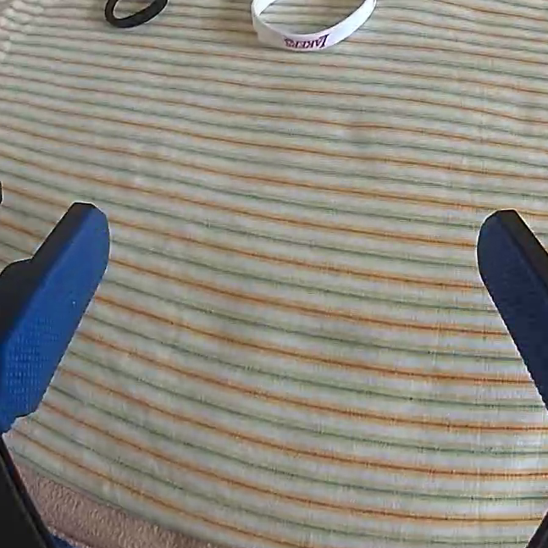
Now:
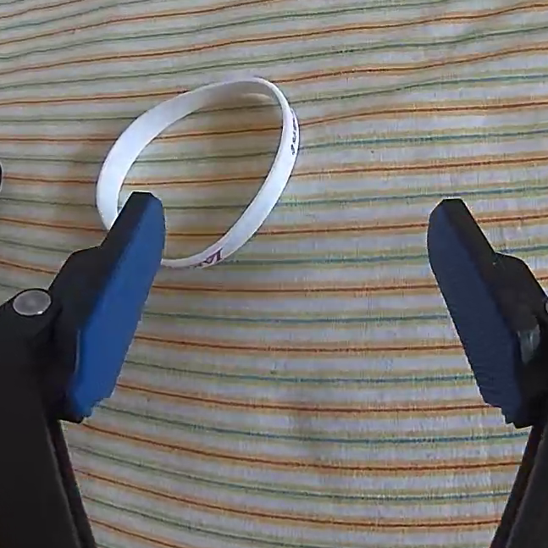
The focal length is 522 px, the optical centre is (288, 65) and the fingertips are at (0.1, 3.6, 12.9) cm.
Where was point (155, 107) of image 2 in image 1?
out of view
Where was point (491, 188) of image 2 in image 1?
[474, 40]
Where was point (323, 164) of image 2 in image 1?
[388, 14]
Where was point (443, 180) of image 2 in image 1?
[449, 35]
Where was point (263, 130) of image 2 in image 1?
out of view
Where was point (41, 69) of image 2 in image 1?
out of view
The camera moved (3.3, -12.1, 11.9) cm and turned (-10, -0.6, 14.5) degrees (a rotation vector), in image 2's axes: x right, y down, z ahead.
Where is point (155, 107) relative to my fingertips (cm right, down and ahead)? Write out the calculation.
Match in image 1: out of view, so can't triangulate
Depth by eye ≈ 17.9 cm
Right of the camera ≈ -4.7 cm
Down from the camera ≈ 1.5 cm
Offset = (right, down, depth) − fingertips = (-4.7, 1.5, 17.9) − (0.1, 3.6, 12.9) = (-4.8, -2.1, 5.0) cm
Is that point where the fingertips would close? no
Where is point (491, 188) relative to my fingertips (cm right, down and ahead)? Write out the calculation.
Match in image 1: (474, 40)
Lens distortion: large, but it has little effect on this depth
Without the rotation = (474, 40) rotated by (10, 0.6, -14.5) degrees = (462, -101)
Parallax in y = -101 − 188 = -289 px
Pixels from centre = -101 − 65 = -166 px
Depth = (focal length × move down − pixels from centre × move ahead) ÷ parallax = (522 × (-12.1) − (-166) × 11.9) ÷ (-289) = (-6316.2 − (-1975.4)) ÷ (-289) = -4340.8 ÷ (-289) = 15.0 cm
Right of the camera ≈ 6.3 cm
Down from the camera ≈ 3.8 cm
Offset = (right, down, depth) − fingertips = (6.3, 3.8, 15.0) − (0.1, 3.6, 12.9) = (6.2, 0.2, 2.1) cm
Is that point where the fingertips would close? no
